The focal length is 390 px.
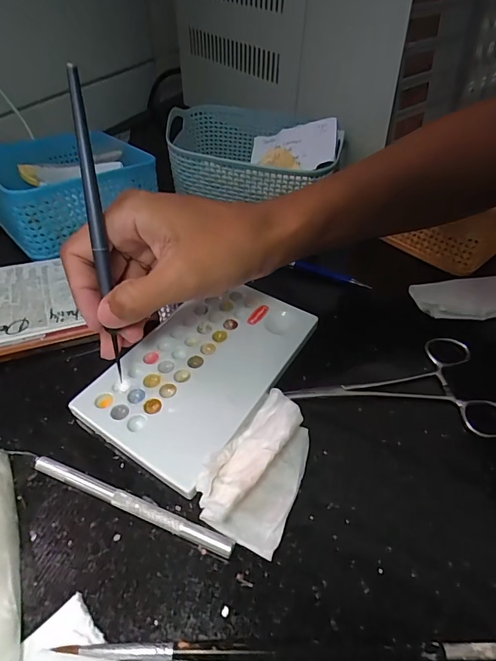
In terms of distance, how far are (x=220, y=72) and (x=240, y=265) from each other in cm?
44.2

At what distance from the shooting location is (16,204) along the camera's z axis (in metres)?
0.297

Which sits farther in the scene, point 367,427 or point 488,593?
point 367,427

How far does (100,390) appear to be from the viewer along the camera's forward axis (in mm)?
242

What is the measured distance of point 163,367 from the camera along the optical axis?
0.841ft

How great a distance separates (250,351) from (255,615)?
0.148 metres

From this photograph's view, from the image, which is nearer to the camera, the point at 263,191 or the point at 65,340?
the point at 65,340

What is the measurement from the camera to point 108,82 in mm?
582

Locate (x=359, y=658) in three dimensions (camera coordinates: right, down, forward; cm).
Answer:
(4.7, 13.9, 16.5)

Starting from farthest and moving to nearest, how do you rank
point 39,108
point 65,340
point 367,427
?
point 39,108
point 65,340
point 367,427

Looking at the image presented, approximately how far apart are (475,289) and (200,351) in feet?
0.863

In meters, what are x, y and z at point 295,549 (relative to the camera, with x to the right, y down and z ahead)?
(0.023, 0.108, 0.193)

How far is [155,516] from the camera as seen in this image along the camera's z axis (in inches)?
7.79

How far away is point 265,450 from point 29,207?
25.5cm

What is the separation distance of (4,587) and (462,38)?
1.950ft

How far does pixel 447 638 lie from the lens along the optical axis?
0.169 m

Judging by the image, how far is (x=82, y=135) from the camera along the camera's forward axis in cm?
19.3

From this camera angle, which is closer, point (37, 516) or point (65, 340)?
point (37, 516)

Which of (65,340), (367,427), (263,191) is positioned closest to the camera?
(367,427)

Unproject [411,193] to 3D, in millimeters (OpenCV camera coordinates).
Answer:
(108, -90, 257)

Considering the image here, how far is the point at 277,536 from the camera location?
0.642 ft

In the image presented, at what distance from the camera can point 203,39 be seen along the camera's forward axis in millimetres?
512

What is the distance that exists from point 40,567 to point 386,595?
0.164m
